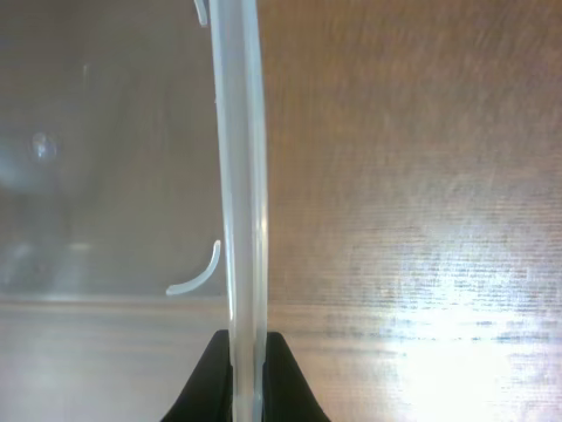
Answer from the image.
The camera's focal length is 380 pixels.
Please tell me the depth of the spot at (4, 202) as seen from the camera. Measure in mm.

~168 millimetres

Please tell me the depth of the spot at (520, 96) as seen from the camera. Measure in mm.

~156 millimetres

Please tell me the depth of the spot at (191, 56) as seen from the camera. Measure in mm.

~148 millimetres

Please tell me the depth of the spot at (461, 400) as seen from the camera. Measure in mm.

~209 millimetres

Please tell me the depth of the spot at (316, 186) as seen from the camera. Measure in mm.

~167 millimetres

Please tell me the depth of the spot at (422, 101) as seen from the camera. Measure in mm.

~155 millimetres

